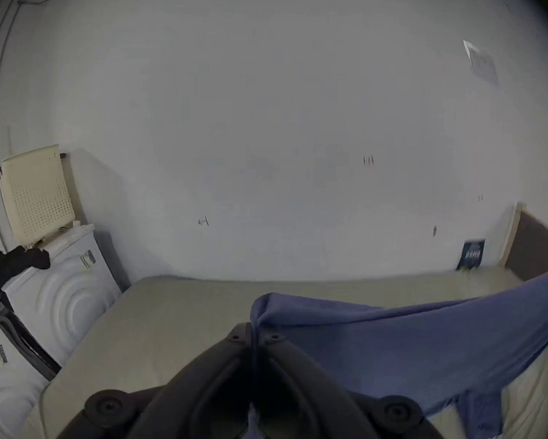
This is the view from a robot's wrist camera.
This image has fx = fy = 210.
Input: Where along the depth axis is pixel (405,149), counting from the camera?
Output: 0.620 meters.
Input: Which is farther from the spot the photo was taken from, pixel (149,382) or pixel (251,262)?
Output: Pixel (251,262).
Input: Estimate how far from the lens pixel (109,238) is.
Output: 0.923 meters.
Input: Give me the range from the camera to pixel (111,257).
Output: 0.979 meters.
